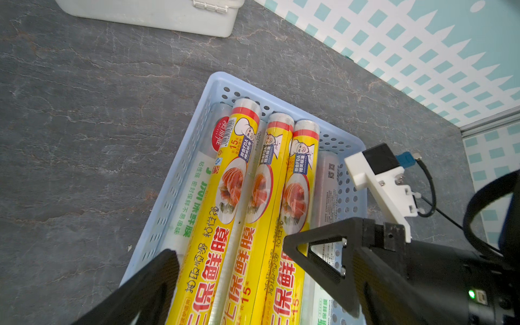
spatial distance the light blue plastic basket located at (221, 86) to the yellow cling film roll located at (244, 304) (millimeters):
233
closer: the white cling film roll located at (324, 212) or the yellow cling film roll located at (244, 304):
yellow cling film roll
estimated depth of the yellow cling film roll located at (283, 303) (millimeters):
180
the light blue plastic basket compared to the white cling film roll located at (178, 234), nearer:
white cling film roll
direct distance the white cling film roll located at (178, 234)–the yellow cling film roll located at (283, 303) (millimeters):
126
